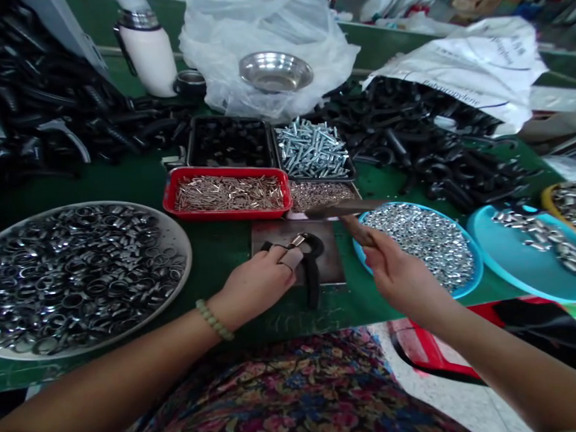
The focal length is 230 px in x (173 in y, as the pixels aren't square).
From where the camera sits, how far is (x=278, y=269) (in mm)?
291

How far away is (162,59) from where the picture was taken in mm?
515

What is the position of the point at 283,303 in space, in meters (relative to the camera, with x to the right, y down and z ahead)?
(-0.007, 0.179, 0.353)

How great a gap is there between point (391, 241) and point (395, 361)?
1218 mm

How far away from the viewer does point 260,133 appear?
1.673 ft

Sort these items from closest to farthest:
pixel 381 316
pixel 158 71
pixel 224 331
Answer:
pixel 224 331
pixel 381 316
pixel 158 71

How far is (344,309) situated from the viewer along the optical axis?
1.183ft

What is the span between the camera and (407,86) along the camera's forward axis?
0.736m

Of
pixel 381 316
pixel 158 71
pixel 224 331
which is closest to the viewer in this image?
pixel 224 331

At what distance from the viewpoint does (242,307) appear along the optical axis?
10.32 inches

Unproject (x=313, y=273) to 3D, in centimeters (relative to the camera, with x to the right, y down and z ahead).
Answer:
(4.0, 12.0, 35.9)

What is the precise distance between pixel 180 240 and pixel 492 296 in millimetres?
604

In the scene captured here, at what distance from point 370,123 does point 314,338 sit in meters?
0.660

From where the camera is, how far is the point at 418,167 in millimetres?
560

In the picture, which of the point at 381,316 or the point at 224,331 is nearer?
the point at 224,331

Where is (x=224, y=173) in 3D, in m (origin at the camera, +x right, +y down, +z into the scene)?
(-0.116, -0.101, 0.416)

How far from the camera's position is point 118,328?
0.907 ft

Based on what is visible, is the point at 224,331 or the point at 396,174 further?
the point at 396,174

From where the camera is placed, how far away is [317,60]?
23.17 inches

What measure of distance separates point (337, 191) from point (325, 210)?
0.775ft

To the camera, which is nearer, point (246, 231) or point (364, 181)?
point (246, 231)

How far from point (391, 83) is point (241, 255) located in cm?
81.3

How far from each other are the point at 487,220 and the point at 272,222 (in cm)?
49.7
